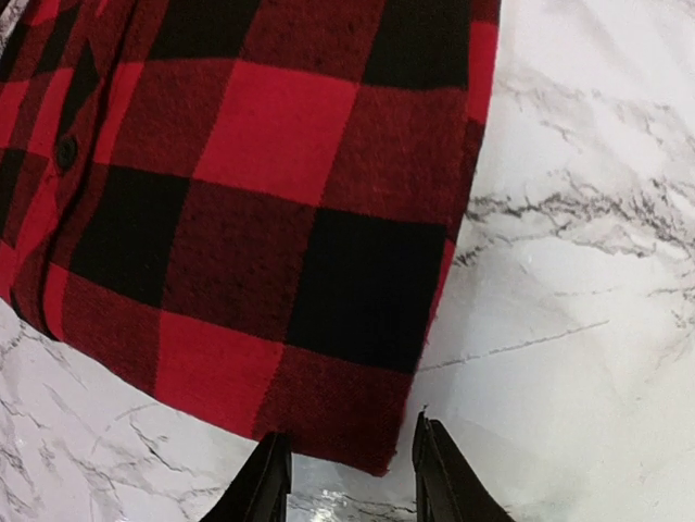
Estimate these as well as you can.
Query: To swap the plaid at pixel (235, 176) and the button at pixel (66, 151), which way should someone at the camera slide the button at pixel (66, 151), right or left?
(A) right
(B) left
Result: A
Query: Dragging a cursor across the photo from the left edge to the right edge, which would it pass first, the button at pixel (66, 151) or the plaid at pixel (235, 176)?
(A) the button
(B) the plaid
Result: A
